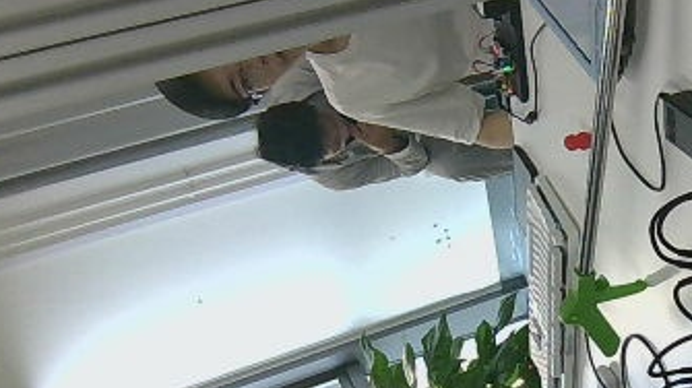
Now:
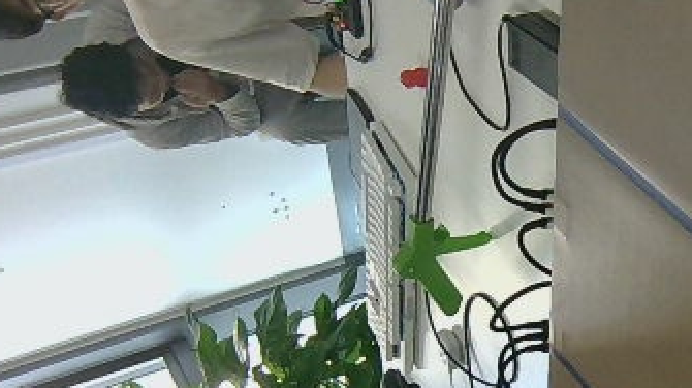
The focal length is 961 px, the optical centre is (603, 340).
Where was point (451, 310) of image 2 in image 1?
[610, 351]
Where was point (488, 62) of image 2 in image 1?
[645, 132]
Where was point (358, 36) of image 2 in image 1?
[524, 100]
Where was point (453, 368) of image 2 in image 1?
out of view
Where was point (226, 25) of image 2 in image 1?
[402, 90]
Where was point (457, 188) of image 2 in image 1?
[616, 241]
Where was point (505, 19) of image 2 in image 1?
[661, 96]
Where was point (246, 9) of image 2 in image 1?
[421, 75]
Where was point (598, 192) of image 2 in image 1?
out of view
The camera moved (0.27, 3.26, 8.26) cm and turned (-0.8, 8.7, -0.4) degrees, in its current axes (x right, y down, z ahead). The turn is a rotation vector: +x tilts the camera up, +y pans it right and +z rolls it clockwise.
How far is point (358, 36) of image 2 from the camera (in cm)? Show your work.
Match in image 1: (524, 100)
Lens distortion: small
Without the rotation = (524, 100) rotated by (0.8, -8.7, 0.4) degrees = (375, 79)
Parallax in y = 79 - 36 = 43 px
Pixels from centre = 79 - 340 = -261 px
Depth = (focal length * move down - pixels from centre * move ahead) / parallax = (961 * 3.26 - (-261) * 8.26) / 43 = (3132.86 - (-2155.86)) / 43 = 5288.72 / 43 = 123.0 cm
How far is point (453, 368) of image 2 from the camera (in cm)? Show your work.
Match in image 1: out of view, so can't triangulate
Depth by eye: about 135.5 cm
